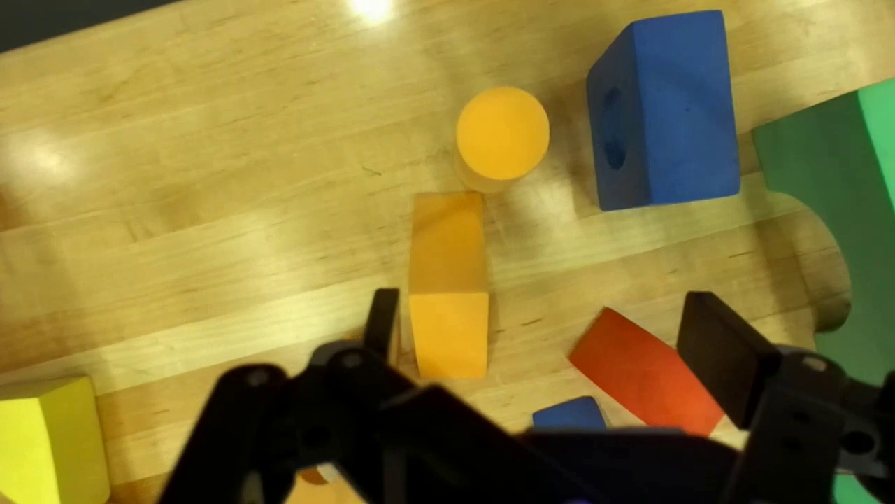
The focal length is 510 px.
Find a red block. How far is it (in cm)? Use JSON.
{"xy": [640, 372], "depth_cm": 24.7}
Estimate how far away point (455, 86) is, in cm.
28.3
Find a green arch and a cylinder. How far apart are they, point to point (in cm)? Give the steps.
Green arch: pixel (832, 183), depth: about 22.9 cm
Cylinder: pixel (503, 136), depth: about 20.8 cm
Gap across the image: about 15.0 cm
Depth gap = 22.9 - 20.8 = 2.1 cm
Straight-line distance = sqrt(gap across the image^2 + depth gap^2) = sqrt(15.0^2 + 2.1^2) = 15.1 cm
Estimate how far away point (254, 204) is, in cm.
28.8
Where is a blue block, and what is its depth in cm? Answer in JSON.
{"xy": [689, 113], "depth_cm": 20.5}
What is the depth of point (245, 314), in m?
0.290
